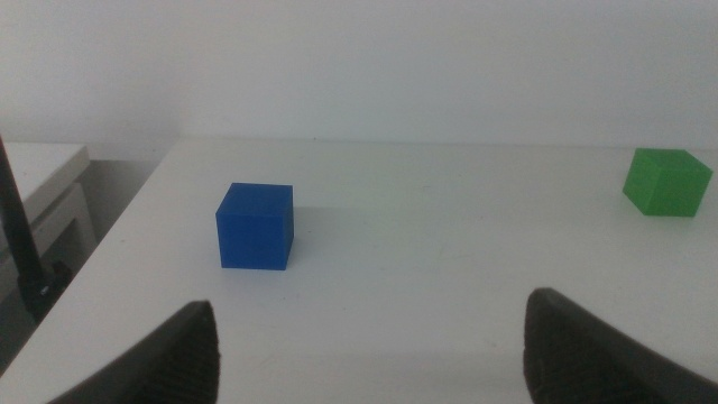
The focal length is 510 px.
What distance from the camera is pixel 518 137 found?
2.124ft

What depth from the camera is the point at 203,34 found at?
1.940 feet

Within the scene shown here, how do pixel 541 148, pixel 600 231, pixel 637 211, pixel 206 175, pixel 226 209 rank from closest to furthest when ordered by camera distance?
pixel 226 209 < pixel 600 231 < pixel 637 211 < pixel 206 175 < pixel 541 148

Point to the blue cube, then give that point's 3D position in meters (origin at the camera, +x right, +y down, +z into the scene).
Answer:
(255, 226), at (-0.083, 0.016, 0.387)

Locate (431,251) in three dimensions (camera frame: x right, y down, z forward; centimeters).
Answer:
(5.8, 4.1, 44.3)

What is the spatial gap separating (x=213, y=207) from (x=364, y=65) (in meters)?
0.25

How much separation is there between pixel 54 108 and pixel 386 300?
514mm

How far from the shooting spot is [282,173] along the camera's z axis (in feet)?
1.89

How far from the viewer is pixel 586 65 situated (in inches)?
23.75

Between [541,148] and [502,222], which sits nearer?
[502,222]

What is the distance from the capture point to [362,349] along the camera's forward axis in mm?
342

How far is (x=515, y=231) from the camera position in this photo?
475mm

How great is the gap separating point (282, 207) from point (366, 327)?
0.371 feet

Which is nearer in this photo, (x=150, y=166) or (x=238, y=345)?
(x=238, y=345)

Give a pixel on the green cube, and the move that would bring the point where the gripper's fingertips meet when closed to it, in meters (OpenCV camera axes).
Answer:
(666, 181), offset (0.281, -0.051, 0.361)

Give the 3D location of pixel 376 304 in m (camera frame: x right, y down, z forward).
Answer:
(0.009, 0.075, 0.381)

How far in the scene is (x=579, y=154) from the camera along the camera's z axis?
632 mm

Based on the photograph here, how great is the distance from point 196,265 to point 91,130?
0.34 metres

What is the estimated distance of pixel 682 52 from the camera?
594 mm
